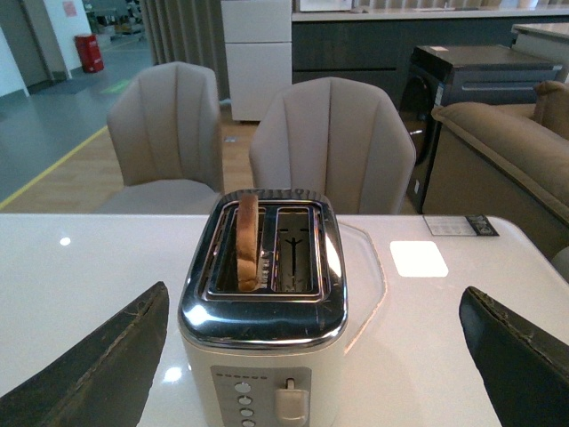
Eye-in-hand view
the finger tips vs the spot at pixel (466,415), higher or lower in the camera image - Higher
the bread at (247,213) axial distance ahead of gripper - 232 mm
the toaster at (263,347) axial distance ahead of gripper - 108 mm
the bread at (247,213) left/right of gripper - Left
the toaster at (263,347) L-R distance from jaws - Left 24 mm
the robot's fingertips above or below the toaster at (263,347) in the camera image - Above
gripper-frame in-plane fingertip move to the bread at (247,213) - Left 45 mm, down 104 mm
